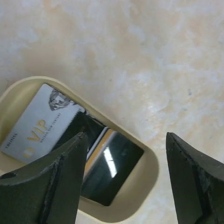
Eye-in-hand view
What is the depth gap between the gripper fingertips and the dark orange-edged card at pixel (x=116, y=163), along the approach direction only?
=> Estimated 3.2 cm.
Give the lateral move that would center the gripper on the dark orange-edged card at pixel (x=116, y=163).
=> Should be 1.2 cm to the left.
